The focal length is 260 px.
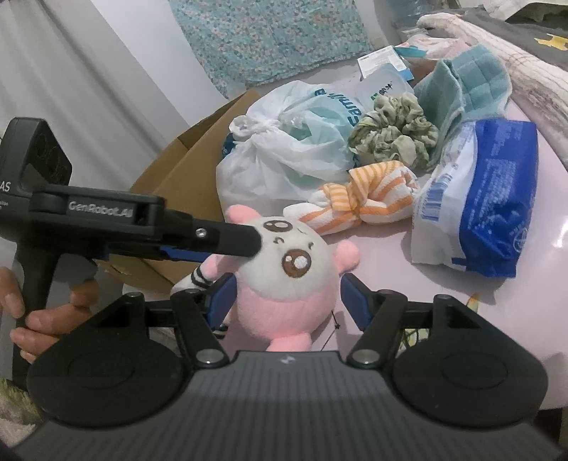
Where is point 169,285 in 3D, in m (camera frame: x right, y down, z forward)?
(-0.146, 0.086, 0.299)

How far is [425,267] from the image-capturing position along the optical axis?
0.167 metres

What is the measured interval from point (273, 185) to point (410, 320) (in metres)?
0.222

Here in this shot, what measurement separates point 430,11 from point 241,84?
1479mm

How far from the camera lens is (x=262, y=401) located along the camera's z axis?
0.043m

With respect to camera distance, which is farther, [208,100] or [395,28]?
[208,100]

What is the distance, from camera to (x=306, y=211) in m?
0.242

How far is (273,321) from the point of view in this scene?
146mm

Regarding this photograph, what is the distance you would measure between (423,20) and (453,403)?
0.783 metres

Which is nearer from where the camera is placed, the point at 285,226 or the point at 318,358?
the point at 318,358

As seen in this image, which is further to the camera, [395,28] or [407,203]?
[395,28]

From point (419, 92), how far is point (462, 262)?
19.2 centimetres

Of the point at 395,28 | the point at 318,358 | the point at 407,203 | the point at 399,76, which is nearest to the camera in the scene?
the point at 318,358

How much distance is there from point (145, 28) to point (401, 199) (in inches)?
80.37

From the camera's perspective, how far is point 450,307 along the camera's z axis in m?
0.074

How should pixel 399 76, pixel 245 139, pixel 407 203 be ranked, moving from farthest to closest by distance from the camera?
1. pixel 245 139
2. pixel 399 76
3. pixel 407 203

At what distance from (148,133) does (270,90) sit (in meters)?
0.969

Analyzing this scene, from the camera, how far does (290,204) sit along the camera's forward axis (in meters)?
0.279

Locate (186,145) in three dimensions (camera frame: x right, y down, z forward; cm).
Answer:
(-26.7, -18.6, 64.9)

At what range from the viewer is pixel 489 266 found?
116 millimetres

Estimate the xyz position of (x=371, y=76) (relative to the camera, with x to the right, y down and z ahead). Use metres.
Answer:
(0.101, -0.167, 0.274)

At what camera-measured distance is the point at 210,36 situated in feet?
5.263

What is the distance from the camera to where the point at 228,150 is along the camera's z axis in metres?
0.353
